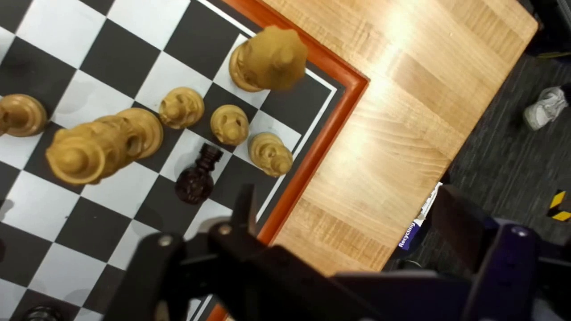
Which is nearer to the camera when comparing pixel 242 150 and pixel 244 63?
pixel 244 63

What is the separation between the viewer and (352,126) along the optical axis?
29.2 centimetres

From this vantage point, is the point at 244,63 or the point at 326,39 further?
the point at 326,39

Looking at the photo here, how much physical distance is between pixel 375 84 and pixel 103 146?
225 millimetres

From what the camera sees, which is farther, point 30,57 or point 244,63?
point 30,57

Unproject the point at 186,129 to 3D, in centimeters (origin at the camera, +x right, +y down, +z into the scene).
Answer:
(-7.4, -2.4, 24.2)

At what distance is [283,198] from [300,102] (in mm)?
80

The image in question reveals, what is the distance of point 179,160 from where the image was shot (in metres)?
0.25

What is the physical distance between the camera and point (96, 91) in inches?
8.88

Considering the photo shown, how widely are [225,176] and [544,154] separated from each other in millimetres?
1967

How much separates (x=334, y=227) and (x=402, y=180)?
80mm

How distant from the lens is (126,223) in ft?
0.81

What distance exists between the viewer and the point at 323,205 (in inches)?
11.82

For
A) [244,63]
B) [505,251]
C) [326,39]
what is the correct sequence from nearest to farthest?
[505,251]
[244,63]
[326,39]

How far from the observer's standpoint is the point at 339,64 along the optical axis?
0.27 m

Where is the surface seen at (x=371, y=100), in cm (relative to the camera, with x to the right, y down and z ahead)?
(7.6, -5.5, 29.1)

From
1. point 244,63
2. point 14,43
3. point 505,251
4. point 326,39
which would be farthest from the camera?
point 326,39

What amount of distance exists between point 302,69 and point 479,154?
175.3cm

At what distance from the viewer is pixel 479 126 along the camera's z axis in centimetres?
158.2

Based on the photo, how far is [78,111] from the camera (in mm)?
226

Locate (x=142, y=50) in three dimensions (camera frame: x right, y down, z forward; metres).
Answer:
(-0.099, -0.077, 0.227)

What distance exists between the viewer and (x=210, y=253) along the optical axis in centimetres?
10.9

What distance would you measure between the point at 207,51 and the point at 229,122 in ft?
0.23
